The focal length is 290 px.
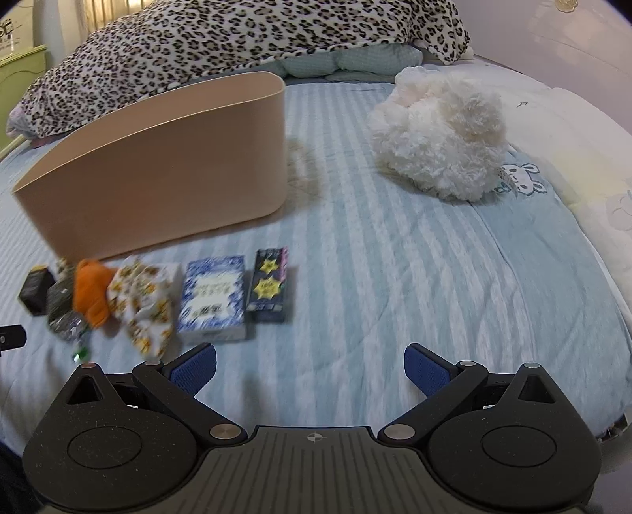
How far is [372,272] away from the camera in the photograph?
0.750ft

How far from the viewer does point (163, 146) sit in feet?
0.595

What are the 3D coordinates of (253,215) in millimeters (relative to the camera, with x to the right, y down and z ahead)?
(-56, -56, 261)

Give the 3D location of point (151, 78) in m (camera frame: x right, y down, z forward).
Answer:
(-0.431, -0.527, 0.562)

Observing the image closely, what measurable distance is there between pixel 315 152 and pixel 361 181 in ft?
0.296

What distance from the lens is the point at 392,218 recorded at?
270 mm

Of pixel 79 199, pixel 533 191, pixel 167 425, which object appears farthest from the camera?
pixel 533 191

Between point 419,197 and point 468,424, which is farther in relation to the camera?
point 419,197

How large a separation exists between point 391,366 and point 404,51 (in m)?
0.789

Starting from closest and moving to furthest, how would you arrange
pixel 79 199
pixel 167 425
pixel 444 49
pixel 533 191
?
pixel 167 425 → pixel 79 199 → pixel 533 191 → pixel 444 49

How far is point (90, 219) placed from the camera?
20.4 cm

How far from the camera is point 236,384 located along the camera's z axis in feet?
0.588

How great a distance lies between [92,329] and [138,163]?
0.142m

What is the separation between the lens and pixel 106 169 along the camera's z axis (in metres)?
0.176

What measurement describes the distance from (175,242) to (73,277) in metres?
0.109

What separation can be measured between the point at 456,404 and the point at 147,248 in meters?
0.281

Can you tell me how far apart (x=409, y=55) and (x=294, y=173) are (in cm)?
61.1

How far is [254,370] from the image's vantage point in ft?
0.606

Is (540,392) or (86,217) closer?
(540,392)

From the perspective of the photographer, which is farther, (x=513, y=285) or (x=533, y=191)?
(x=533, y=191)

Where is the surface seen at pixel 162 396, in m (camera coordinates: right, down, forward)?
(-0.041, 0.032, 0.068)

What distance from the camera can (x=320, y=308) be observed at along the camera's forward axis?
0.210 metres

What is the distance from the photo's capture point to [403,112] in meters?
0.259
